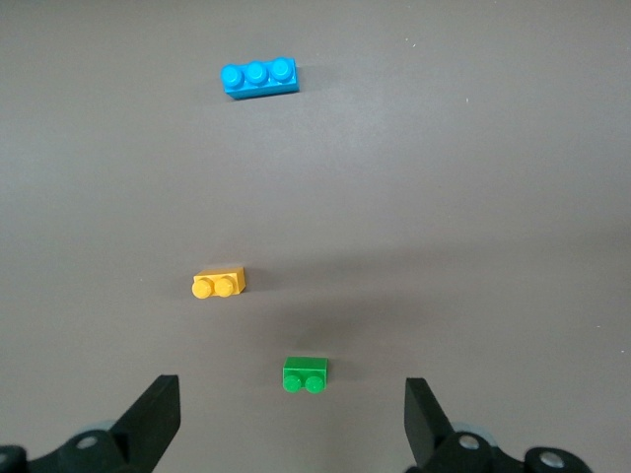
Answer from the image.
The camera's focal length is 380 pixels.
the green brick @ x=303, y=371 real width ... 2.4 inches
